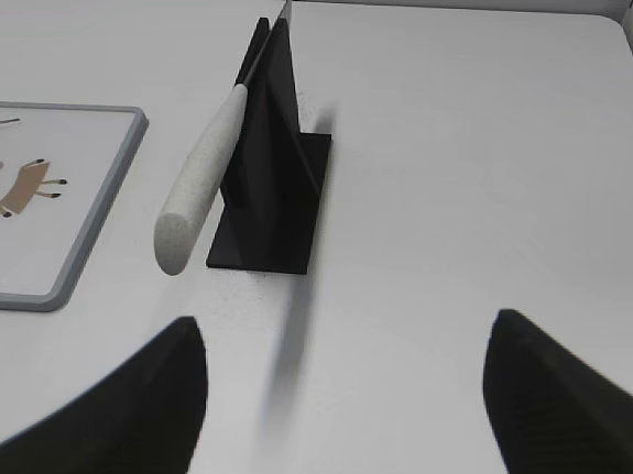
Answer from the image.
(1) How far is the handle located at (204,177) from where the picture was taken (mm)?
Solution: about 274 mm
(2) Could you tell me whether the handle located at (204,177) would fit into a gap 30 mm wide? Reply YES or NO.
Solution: YES
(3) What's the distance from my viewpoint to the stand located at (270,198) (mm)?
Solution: about 403 mm
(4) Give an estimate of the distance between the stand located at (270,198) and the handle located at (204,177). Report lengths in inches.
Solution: about 5.1 in
